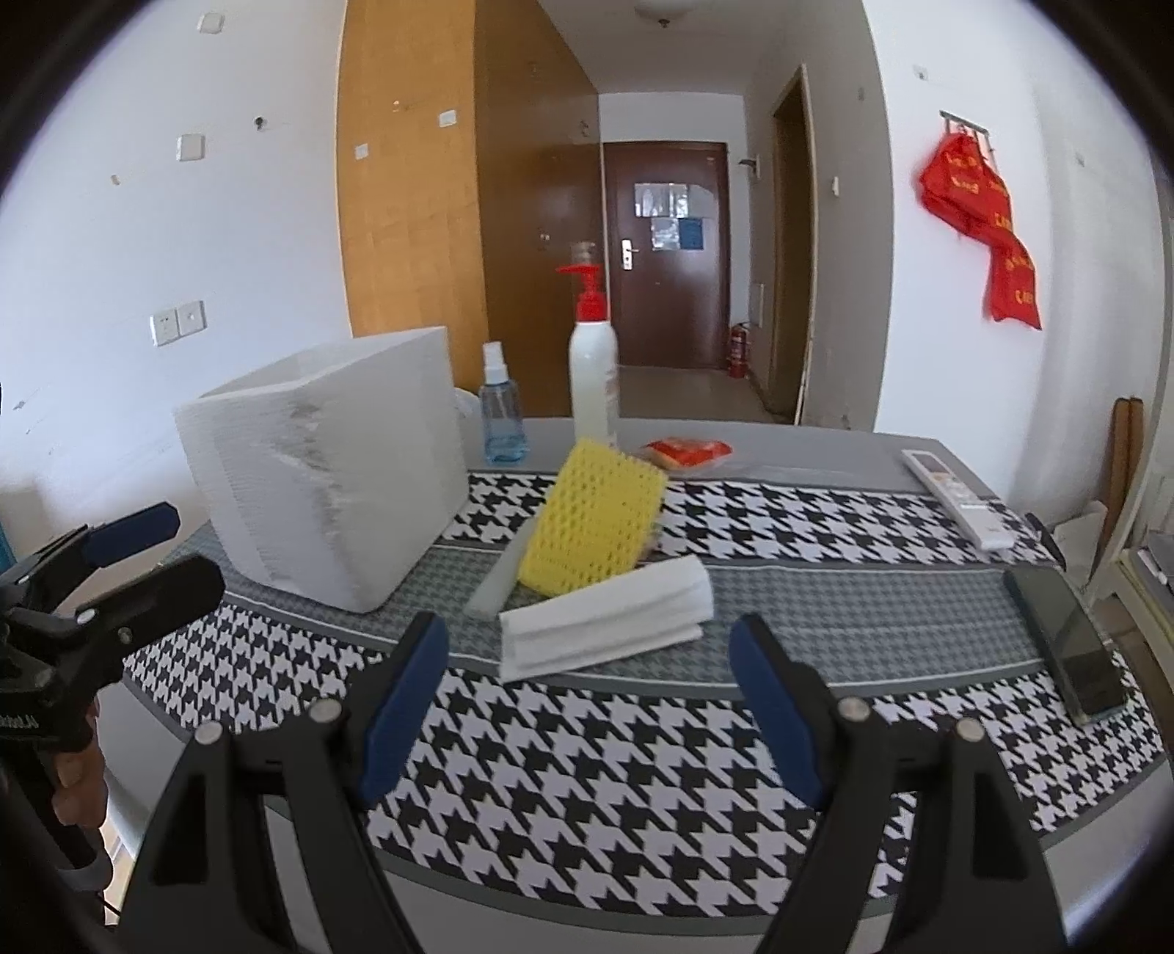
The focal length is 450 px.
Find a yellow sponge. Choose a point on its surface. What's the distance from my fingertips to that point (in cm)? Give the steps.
Where the fingertips would meet: pixel (591, 623), depth ~ 12.9 cm
Yellow sponge: pixel (601, 508), depth ~ 29.7 cm
Ahead = object depth - fingertip depth = 29.7 - 12.9 = 16.8 cm
Right of the fingertips ~ 0.8 cm
Down from the fingertips ~ -3.1 cm
Distance = sqrt(ahead**2 + right**2 + down**2) = sqrt(16.8**2 + 0.8**2 + (-3.1)**2) = 17.1 cm
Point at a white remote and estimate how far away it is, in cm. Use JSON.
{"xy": [968, 508], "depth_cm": 31.5}
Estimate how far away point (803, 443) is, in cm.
48.8
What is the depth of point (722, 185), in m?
2.910
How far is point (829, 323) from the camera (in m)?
1.571
